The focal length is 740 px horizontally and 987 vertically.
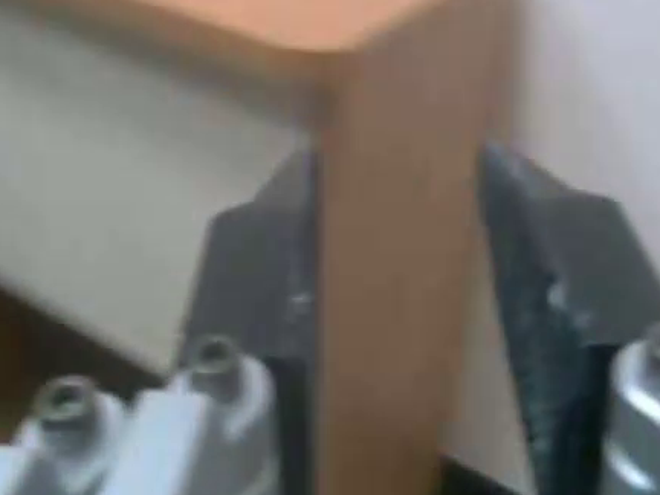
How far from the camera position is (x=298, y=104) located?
332mm

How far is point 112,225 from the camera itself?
1.338 ft

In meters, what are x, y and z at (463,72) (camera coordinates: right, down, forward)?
(0.093, -0.091, 0.508)

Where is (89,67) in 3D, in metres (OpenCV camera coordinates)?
(-0.125, -0.070, 0.383)

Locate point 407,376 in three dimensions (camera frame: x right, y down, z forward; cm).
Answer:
(5.9, 7.2, 56.3)

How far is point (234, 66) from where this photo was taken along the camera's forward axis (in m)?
0.328

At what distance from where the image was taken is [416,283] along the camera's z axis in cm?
52.3

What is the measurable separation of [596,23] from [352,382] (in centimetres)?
30.6

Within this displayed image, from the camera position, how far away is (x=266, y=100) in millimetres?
339

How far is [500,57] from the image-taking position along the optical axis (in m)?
0.599

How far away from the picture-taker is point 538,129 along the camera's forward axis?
0.623 meters

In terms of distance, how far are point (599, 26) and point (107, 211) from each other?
39.4 cm

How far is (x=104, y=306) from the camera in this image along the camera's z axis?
1.403ft

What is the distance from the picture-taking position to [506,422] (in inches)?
28.49
